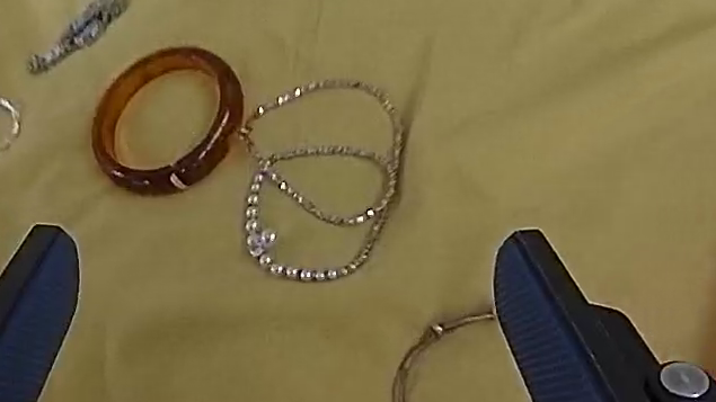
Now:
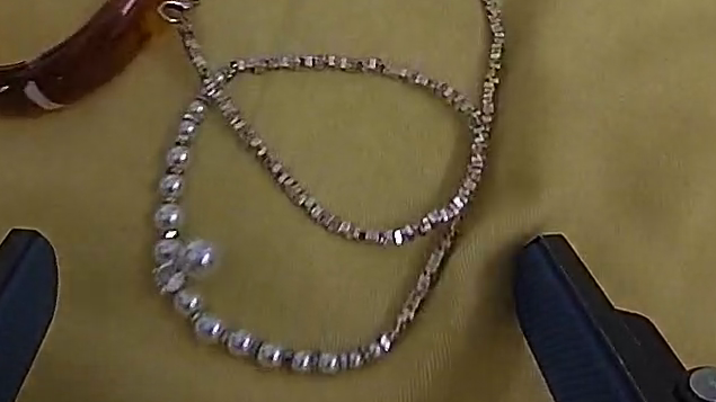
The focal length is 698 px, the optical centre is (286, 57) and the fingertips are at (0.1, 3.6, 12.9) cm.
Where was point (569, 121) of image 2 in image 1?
[435, 163]
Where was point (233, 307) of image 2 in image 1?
[286, 259]
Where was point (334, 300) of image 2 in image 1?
[332, 250]
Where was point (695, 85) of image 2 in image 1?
[498, 139]
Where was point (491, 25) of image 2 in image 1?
[394, 125]
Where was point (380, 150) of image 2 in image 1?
[348, 186]
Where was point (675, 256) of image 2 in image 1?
[491, 215]
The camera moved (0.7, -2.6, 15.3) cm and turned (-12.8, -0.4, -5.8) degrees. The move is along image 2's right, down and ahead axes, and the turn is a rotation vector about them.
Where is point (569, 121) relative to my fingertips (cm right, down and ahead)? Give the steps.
In image 1: (435, 163)
Lens distortion: large, but it mostly cancels out here
Without the rotation = (435, 163) rotated by (12.8, 0.4, 5.8) degrees = (435, 21)
Disparity in x = 435 - 569 = -134 px
Pixels from centre = 435 - 286 = 149 px
Depth = (focal length * move right - pixels from centre * move ahead) / disparity = (698 * 0.7 - 149 * 15.3) / (-134) = (488.6 - 2279.7) / (-134) = -1791.1 / (-134) = 13.4 cm
Right of the camera ≈ 5.8 cm
Down from the camera ≈ 1.3 cm
From the fingertips = (right, down, depth) - fingertips = (5.8, 1.3, 13.4) - (0.1, 3.6, 12.9) = (5.7, -2.3, 0.5) cm
Between the fingers? no
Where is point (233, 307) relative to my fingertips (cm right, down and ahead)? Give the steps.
In image 1: (286, 259)
Lens distortion: small
Without the rotation = (286, 259) rotated by (12.8, 0.4, 5.8) degrees = (279, 97)
Disparity in y = 97 - 307 = -210 px
Pixels from centre = 97 - 57 = 40 px
Depth = (focal length * move down - pixels from centre * move ahead) / disparity = (698 * (-2.6) - 40 * 15.3) / (-210) = (-1814.8 - 612) / (-210) = -2426.8 / (-210) = 11.6 cm
Right of the camera ≈ -0.9 cm
Down from the camera ≈ 4.3 cm
From the fingertips = (right, down, depth) - fingertips = (-0.9, 4.3, 11.6) - (0.1, 3.6, 12.9) = (-1.0, 0.7, -1.3) cm
Between the fingers? yes
